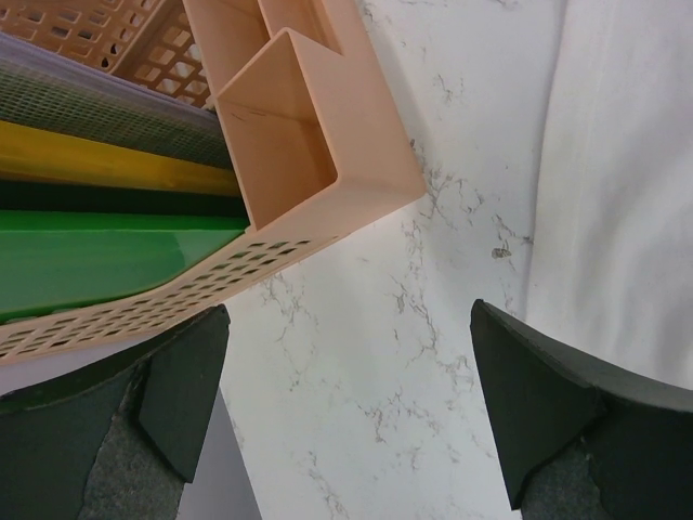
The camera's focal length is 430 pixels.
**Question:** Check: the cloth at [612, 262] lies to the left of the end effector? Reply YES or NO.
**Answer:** NO.

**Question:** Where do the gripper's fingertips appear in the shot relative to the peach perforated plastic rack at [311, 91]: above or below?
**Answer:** The gripper's fingertips appear below the peach perforated plastic rack at [311, 91] in the shot.

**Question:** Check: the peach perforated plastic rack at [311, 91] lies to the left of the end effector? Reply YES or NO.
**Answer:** YES.

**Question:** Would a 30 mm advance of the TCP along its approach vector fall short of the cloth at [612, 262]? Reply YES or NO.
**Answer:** YES.

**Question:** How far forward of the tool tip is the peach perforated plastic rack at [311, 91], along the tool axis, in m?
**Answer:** The peach perforated plastic rack at [311, 91] is 0.105 m ahead.

